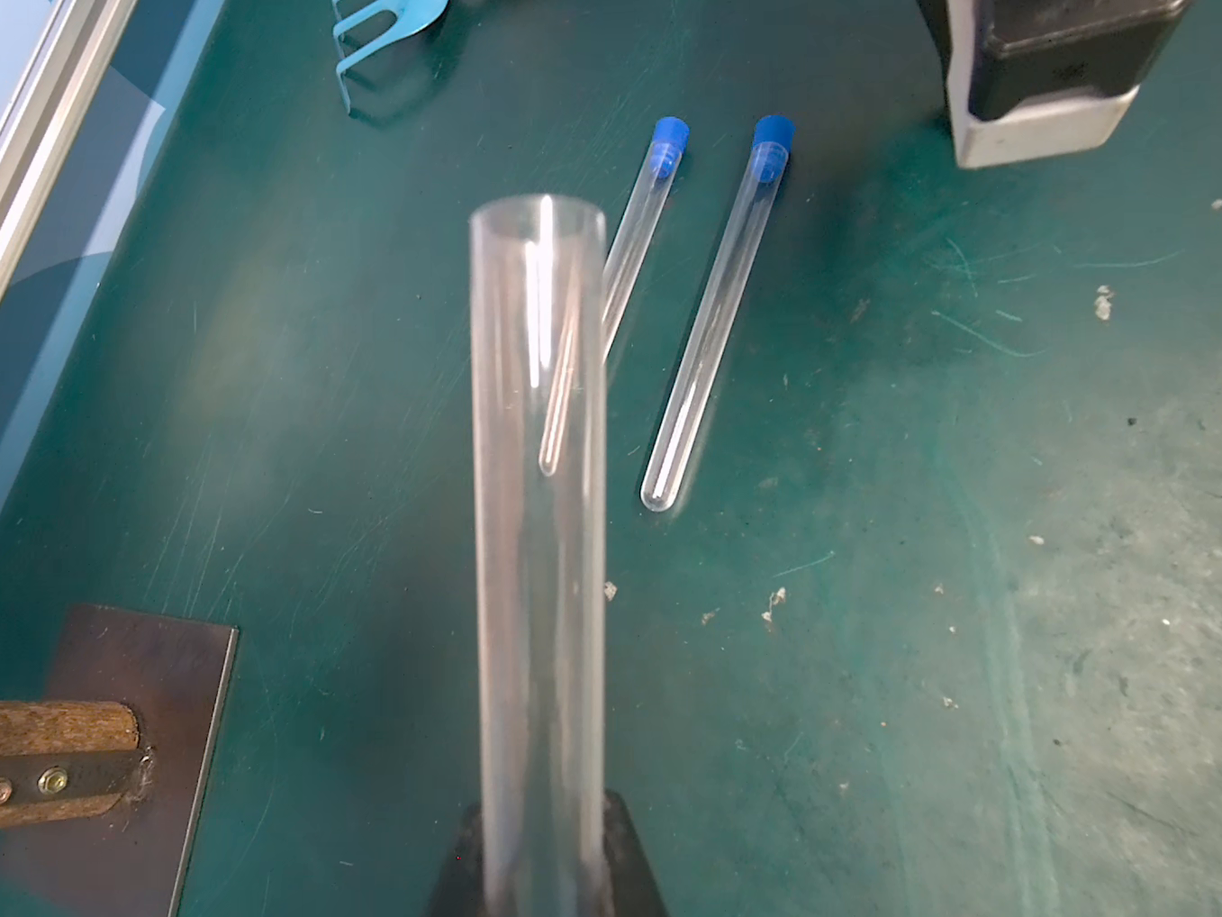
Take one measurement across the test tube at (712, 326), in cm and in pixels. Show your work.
Real size ≈ 16.0 cm
Edge pixels: (654, 510), (780, 116)
Size in pixels = sqrt((780 - 654)^2 + (510 - 116)^2) = 414 px
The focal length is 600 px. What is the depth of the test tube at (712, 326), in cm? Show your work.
Depth = focal length * real size / size in pixels = 600 * 16.0 / 414 = 23.2 cm
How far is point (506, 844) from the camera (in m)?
0.068
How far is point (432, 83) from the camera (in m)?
0.352
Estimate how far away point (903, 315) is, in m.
0.220
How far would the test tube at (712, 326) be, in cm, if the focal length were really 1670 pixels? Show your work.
Depth = focal length * real size / size in pixels = 1670 * 16.0 / 414 = 64.5 cm
